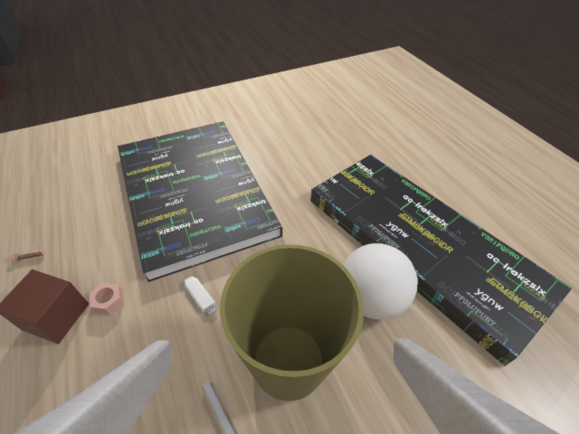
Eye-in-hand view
From where this photo was taken, how far away is the block seen at (x=43, y=306)?
[1] 11.2 inches
[2] 17.8 inches
1
From where this photo was taken, how far away is the ball seen at (x=383, y=279)?
[1] 23.1 inches
[2] 11.2 inches
2
From where this photo was taken, how far away is the point at (x=505, y=282)?
[1] 13.1 inches
[2] 3.3 inches
[3] 1.7 inches
[4] 6.6 inches
1
From where this photo was taken, how far away is the box seen at (x=446, y=256)?
[1] 13.8 inches
[2] 3.2 inches
[3] 28.6 inches
[4] 6.7 inches
1
From where this photo was taken, how far away is the cup seen at (x=291, y=317)?
[1] 3.7 inches
[2] 8.2 inches
[3] 12.1 inches
[4] 5.5 inches
3
From where this photo was taken, how far away is the point at (x=114, y=217)?
[1] 118.4 inches
[2] 60.6 inches
[3] 31.0 inches
[4] 15.9 inches
4
